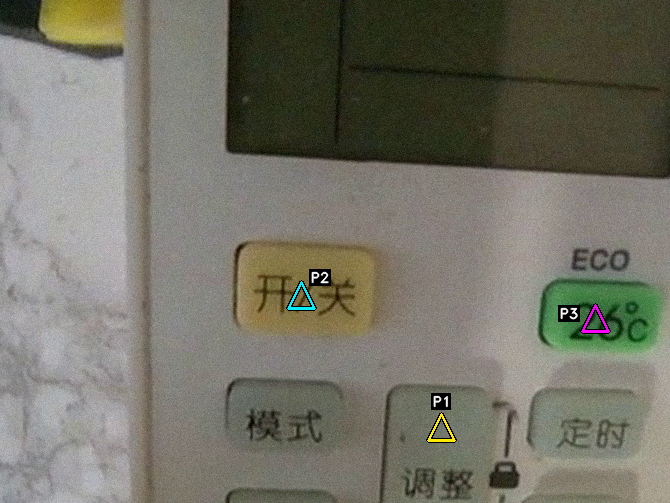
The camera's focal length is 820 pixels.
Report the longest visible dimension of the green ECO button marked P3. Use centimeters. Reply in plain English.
Measured along its longest side, the green ECO button marked P3 is about 1.0 centimeters.

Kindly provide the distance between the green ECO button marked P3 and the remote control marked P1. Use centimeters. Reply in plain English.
The 3D distance between the green ECO button marked P3 and the remote control marked P1 comes to 1.6 centimeters.

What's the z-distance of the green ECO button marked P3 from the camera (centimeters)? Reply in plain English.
From the look of it, the green ECO button marked P3 is 6.8 centimeters from the camera.

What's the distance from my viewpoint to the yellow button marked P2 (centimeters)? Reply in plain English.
In camera coordinates, the yellow button marked P2 has a depth of 6.6 centimeters.

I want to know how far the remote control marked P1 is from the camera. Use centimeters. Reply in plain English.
The scene depth at the remote control marked P1 is 7.0 centimeters.

